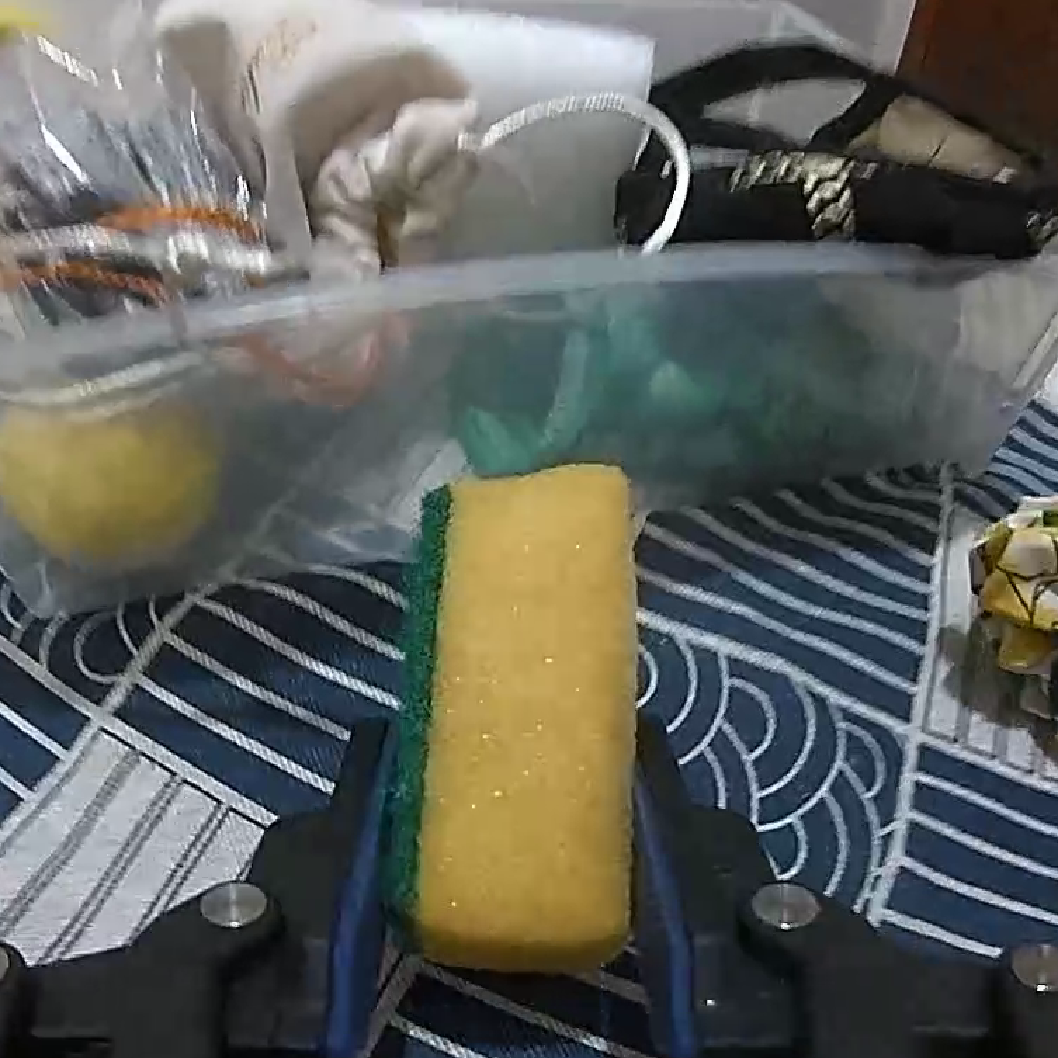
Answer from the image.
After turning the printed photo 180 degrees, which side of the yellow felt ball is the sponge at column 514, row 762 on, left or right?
left

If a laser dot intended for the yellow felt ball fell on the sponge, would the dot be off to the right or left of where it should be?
right

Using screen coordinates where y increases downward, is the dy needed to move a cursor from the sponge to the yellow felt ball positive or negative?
negative

